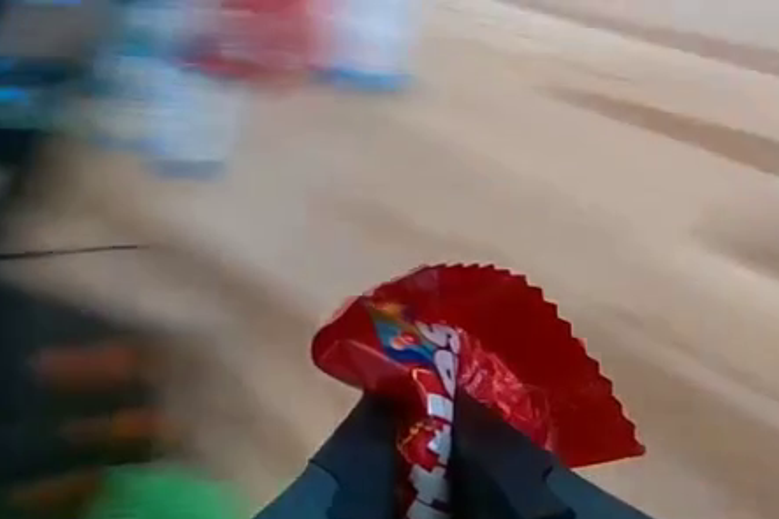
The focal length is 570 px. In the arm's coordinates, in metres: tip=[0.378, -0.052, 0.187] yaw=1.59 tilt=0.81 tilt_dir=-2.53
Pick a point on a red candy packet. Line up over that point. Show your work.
Red candy packet: pixel (400, 324)
Going straight down, the gripper lands at: (599, 456)
Offset right in the picture ≈ -0.001 m
Offset up in the picture ≈ 0.016 m
Picture right, in the arm's axes = (cos(yaw), sin(yaw)) = (cos(1.59), sin(1.59)) = (-0.019, 1.000)
Picture up, in the arm's axes = (-sin(yaw), cos(yaw)) = (-1.000, -0.019)
Move = offset right · picture right + offset up · picture up = -0.001 · (-0.019, 1.000) + 0.016 · (-1.000, -0.019) = (-0.016, -0.001) m
New position = tip + move = (0.378, -0.052) + (-0.016, -0.001) = (0.362, -0.053) m
Length of the move = √((-0.016)² + (-0.001)²) = 0.016 m
Lined up before the move (within 0.02 m)? 0.016 < 0.02, so yes
